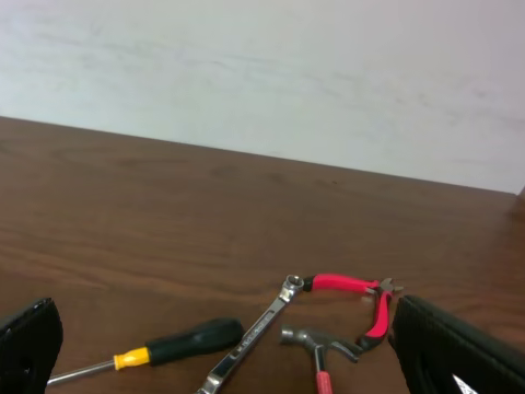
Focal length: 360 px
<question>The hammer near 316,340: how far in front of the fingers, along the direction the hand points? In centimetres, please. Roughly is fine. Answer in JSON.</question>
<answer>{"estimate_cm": 14}</answer>
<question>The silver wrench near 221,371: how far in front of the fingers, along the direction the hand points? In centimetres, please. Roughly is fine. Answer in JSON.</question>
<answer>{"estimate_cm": 11}</answer>
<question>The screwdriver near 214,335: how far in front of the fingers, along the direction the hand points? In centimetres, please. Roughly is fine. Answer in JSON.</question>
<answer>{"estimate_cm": 13}</answer>
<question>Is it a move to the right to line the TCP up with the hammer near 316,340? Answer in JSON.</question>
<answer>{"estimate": true}</answer>
